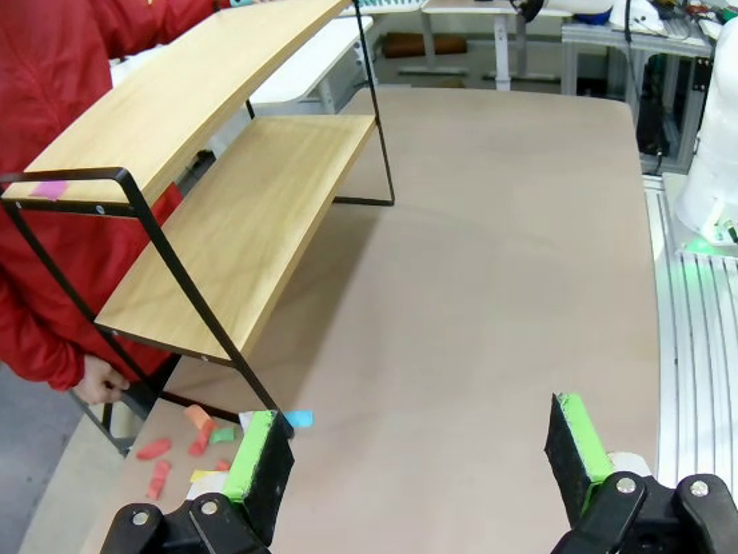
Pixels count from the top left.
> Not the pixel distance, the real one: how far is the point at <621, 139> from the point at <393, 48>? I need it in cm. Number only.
264.5
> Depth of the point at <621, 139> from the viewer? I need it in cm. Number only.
79.0
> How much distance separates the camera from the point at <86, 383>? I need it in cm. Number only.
65.5
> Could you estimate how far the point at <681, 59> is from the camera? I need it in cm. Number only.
181.3
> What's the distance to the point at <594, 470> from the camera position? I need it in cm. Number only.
9.8
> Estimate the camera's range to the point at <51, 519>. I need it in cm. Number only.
135.9
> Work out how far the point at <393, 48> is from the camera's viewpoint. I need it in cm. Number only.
306.7
